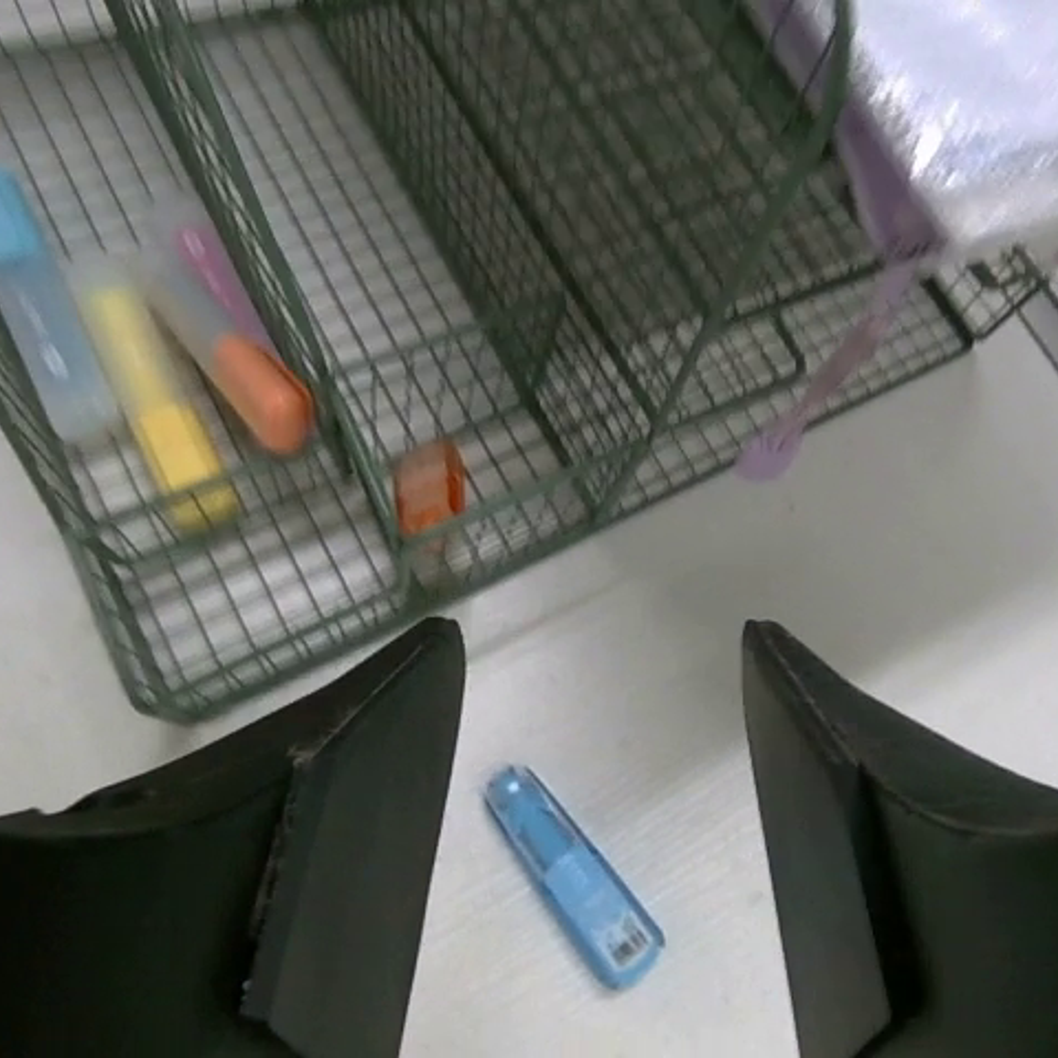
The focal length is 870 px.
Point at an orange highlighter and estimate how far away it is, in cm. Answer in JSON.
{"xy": [272, 402], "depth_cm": 27.5}
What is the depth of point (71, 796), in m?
0.287
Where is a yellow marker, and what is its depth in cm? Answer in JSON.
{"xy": [135, 358], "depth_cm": 31.9}
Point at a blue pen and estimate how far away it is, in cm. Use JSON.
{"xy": [27, 285], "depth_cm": 31.9}
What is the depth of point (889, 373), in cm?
42.1
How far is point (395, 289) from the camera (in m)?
0.374
